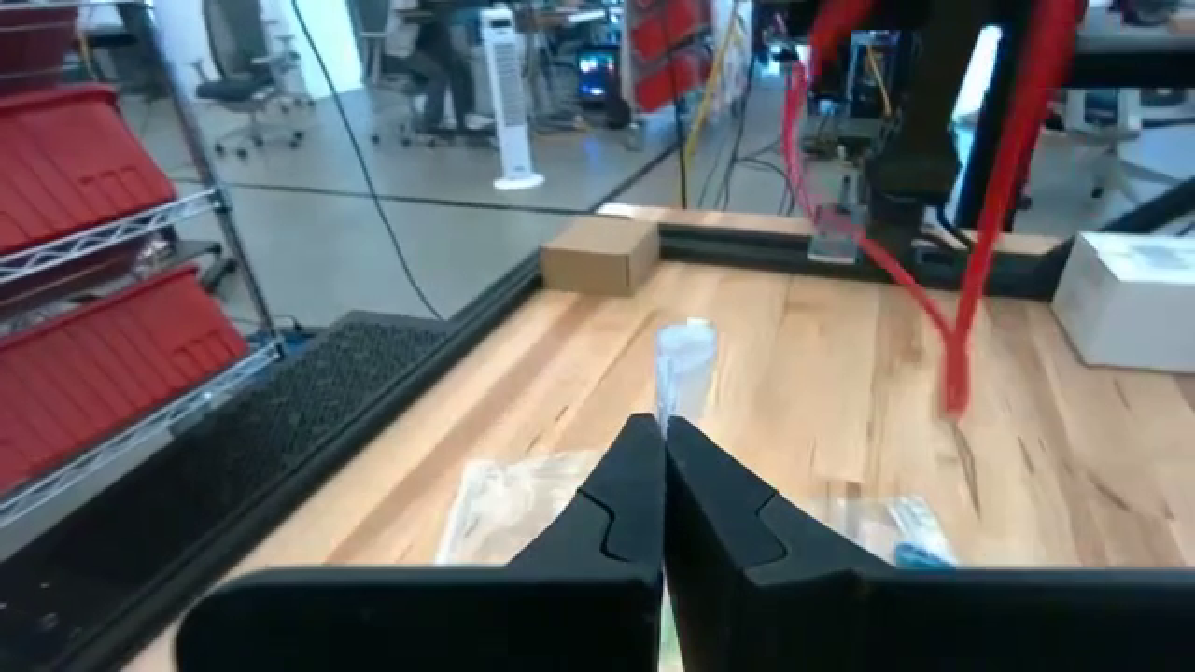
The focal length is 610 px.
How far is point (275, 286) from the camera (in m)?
2.601
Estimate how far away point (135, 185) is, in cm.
101.2
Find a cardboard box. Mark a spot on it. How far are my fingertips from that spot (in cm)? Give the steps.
Where the fingertips would meet: pixel (658, 447), depth ≈ 11.0 cm
Cardboard box: pixel (600, 260), depth ≈ 65.6 cm
Forward = object depth − fingertip depth = 65.6 − 11.0 = 54.6 cm
Right of the fingertips ≈ -1.2 cm
Down from the fingertips ≈ -10.7 cm
Distance = √(forward² + right² + down²) = √(54.6² + (-1.2)² + (-10.7)²) = 55.7 cm
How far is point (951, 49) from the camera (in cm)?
49.1
